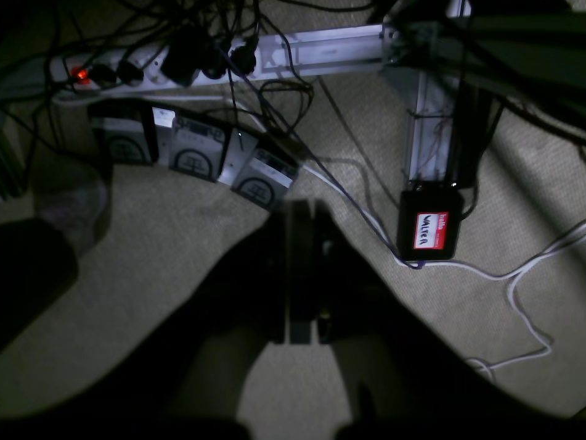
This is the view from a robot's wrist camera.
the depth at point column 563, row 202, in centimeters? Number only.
67.3
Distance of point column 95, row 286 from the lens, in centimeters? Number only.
82.5
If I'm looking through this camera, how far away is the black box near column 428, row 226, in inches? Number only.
23.1
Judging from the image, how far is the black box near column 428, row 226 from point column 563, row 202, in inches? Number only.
13.0
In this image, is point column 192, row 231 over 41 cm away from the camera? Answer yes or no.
yes
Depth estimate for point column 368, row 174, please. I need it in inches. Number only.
25.0
